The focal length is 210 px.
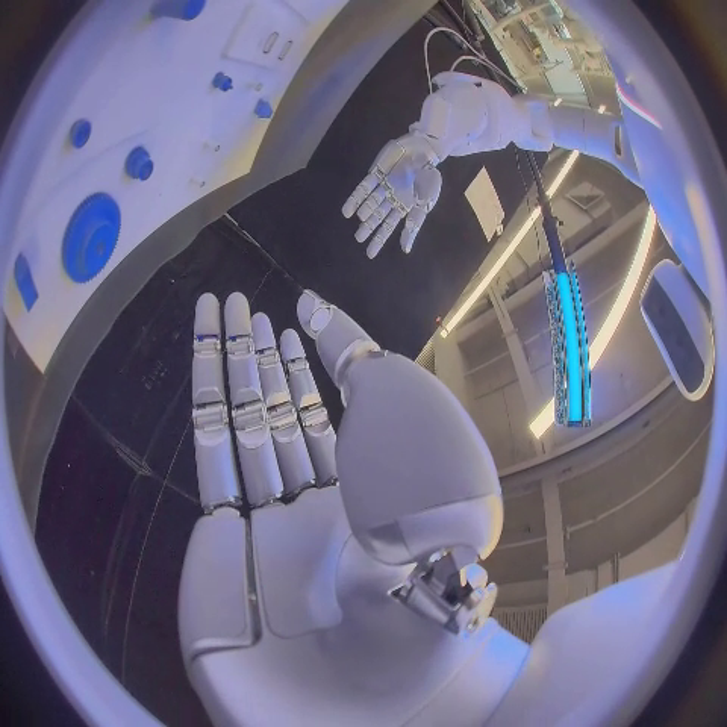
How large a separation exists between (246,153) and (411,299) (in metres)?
0.969

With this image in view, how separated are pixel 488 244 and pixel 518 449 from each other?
6.004 feet

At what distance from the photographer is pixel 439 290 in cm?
108.5

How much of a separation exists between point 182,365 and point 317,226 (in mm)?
729

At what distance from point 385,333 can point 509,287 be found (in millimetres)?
2492

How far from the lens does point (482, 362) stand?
255.6cm

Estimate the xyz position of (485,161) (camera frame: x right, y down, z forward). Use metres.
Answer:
(0.726, -0.914, 0.808)

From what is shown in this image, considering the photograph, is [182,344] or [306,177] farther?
[306,177]

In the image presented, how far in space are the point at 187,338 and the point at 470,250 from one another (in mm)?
1396

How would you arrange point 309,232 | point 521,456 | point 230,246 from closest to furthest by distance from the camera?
point 230,246
point 309,232
point 521,456

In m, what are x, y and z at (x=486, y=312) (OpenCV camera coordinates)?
(1.923, -0.589, 2.650)

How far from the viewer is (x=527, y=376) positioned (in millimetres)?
1804

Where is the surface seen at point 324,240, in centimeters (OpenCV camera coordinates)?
(-15.4, -46.2, 89.2)

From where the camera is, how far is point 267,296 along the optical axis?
31.61 inches

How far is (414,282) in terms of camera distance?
104.6cm

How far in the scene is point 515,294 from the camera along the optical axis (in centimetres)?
233.2

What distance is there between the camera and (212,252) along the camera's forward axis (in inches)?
25.10

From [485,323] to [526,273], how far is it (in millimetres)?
900

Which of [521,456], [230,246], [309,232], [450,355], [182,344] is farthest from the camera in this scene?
[450,355]

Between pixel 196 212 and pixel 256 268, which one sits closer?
pixel 196 212

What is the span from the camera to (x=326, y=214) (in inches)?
33.22

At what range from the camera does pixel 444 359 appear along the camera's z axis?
2.219 m

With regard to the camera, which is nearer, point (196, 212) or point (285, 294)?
point (196, 212)
